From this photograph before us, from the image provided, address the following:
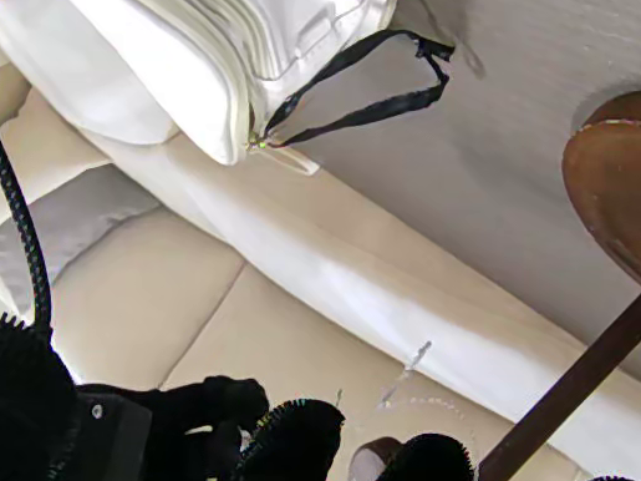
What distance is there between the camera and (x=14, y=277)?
2.341 ft

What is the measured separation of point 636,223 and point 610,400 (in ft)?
0.690

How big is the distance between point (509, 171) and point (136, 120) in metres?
0.496

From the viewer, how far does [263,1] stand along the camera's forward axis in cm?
28.3

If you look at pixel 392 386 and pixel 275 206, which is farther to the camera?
pixel 275 206

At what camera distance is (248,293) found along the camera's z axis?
62.9 cm

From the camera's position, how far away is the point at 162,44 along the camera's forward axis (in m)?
0.279

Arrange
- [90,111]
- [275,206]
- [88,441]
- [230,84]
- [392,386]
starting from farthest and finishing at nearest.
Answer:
[90,111] → [275,206] → [392,386] → [230,84] → [88,441]

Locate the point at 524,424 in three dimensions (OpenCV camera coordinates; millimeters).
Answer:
(94, 85, 309)

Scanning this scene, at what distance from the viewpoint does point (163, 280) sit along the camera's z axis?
66.0 centimetres

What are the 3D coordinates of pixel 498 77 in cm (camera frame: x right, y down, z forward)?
(8.3, -7.4, 32.7)

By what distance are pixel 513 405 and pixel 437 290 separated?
11.7cm

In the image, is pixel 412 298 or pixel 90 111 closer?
pixel 412 298

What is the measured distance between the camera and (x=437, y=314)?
55.5 cm

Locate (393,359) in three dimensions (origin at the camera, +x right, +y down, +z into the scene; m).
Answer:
(0.061, 0.100, 0.558)

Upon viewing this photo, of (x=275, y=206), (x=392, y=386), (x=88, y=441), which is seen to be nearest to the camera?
(x=88, y=441)

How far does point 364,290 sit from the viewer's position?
587 mm

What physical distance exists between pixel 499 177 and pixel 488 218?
0.067 meters

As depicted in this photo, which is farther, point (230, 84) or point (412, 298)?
point (412, 298)

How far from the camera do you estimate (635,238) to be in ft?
1.045

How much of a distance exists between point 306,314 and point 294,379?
0.063 meters

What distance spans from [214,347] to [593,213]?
0.371m

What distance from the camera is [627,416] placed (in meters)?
0.458
